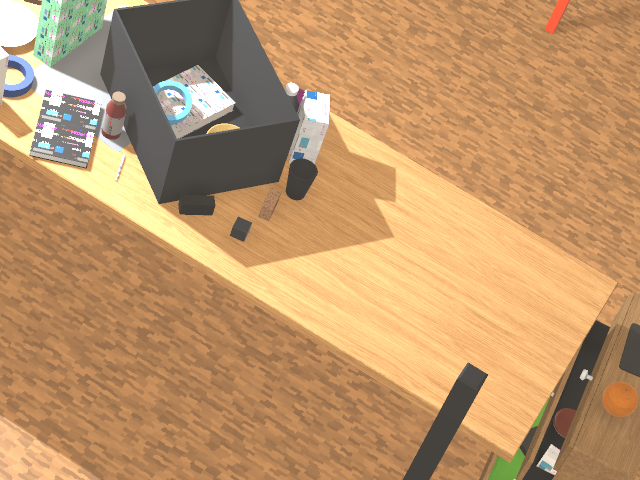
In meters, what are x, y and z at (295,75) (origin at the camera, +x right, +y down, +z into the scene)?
(-0.076, -0.509, 5.548)

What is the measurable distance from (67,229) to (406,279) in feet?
4.203

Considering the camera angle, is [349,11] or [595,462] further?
[349,11]

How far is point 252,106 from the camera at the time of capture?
13.780 feet

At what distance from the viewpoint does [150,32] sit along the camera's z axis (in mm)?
4172

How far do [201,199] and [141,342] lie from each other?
2.917 feet

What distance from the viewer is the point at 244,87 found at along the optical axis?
422.2 centimetres

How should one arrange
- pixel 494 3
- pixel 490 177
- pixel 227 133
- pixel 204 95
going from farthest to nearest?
pixel 494 3 > pixel 490 177 > pixel 204 95 > pixel 227 133

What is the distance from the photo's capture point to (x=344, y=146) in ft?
14.024

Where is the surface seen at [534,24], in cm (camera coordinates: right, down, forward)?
(71.2, -71.6, 595.3)

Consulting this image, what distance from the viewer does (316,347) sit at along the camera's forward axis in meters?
4.932

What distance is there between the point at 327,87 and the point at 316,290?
166.6 centimetres

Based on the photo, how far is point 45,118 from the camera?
13.397ft

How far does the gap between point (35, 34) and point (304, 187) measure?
74.5 cm

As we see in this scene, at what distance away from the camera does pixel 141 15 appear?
411.1 centimetres

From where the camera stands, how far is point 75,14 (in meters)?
4.142

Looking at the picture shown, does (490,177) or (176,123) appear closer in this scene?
(176,123)
